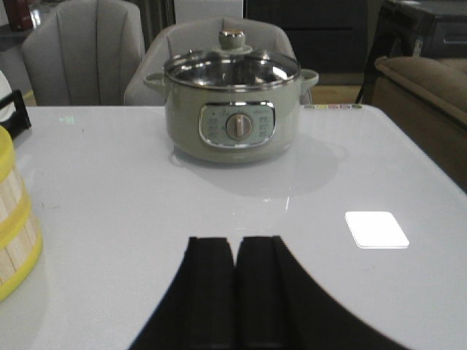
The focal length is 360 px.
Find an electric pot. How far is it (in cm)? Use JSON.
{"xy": [232, 95], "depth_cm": 53.4}
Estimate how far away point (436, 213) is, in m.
0.506
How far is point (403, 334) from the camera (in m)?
0.343
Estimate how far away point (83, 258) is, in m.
0.428
